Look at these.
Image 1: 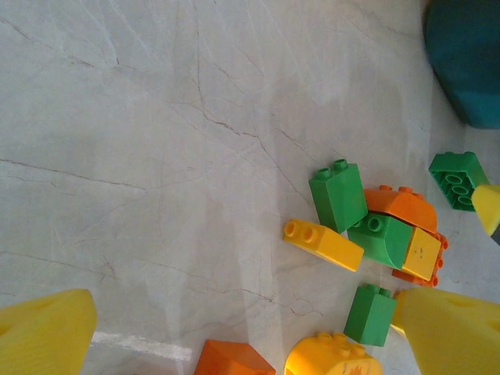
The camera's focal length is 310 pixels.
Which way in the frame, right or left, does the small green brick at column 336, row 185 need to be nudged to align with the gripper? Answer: left
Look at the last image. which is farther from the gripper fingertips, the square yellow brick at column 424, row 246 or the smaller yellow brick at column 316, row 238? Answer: the square yellow brick
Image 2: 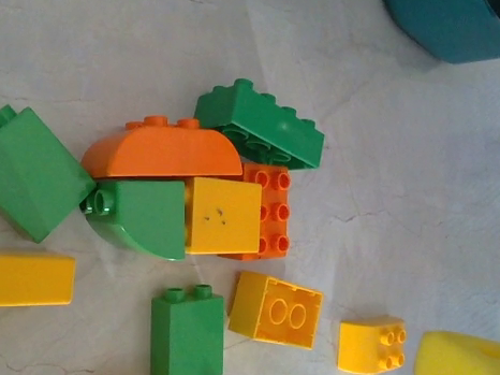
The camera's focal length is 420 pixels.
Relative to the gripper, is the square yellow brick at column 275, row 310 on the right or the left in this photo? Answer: right
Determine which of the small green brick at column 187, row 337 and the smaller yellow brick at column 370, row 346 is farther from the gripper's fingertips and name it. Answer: the smaller yellow brick
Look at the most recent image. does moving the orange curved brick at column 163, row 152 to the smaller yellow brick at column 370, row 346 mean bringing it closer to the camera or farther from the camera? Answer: farther
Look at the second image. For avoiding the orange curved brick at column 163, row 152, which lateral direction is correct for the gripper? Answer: right
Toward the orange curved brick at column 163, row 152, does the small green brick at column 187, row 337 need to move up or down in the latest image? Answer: up
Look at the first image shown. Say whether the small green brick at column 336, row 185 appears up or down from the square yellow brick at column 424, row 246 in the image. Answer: up
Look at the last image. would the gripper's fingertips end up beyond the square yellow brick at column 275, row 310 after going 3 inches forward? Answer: no
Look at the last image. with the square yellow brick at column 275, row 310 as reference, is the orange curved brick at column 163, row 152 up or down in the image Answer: up
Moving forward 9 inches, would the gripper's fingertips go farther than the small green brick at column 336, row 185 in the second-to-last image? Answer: yes
